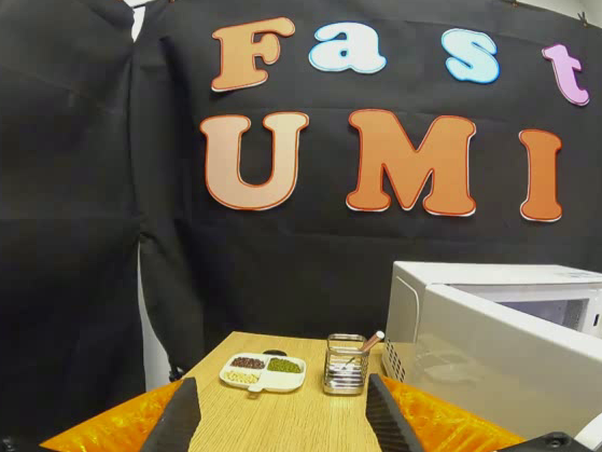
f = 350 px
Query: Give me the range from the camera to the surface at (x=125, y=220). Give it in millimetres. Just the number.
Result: 913
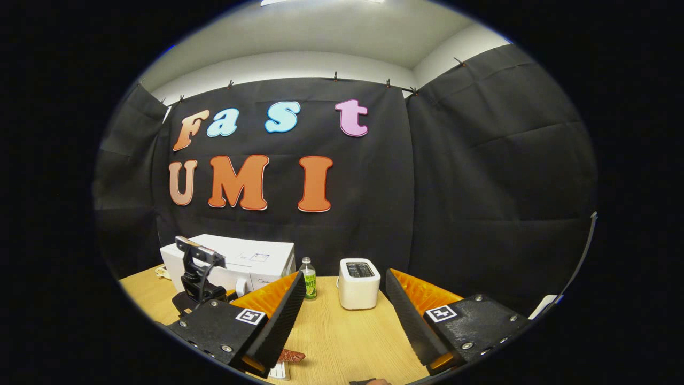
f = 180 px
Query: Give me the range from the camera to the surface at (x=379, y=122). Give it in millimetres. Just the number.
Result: 884
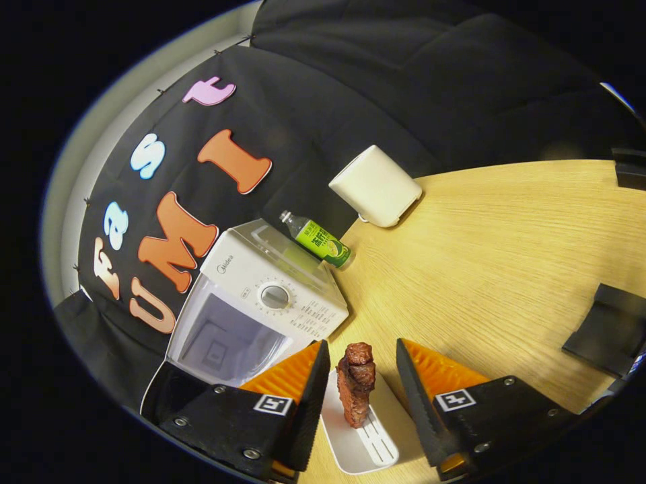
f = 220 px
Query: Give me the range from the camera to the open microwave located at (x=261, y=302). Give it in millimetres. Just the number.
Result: 281
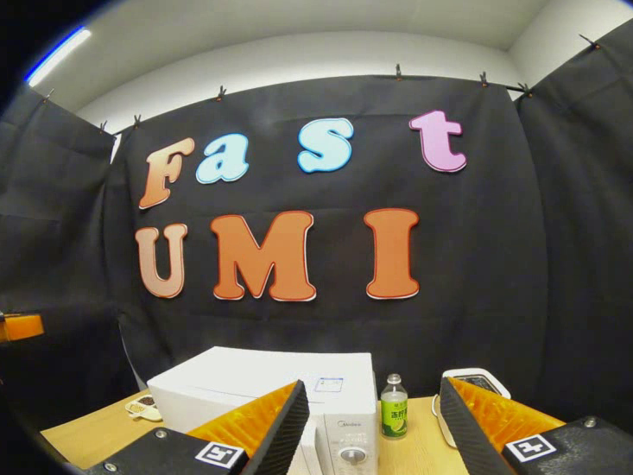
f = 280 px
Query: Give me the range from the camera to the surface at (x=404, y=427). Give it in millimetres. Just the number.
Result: 455
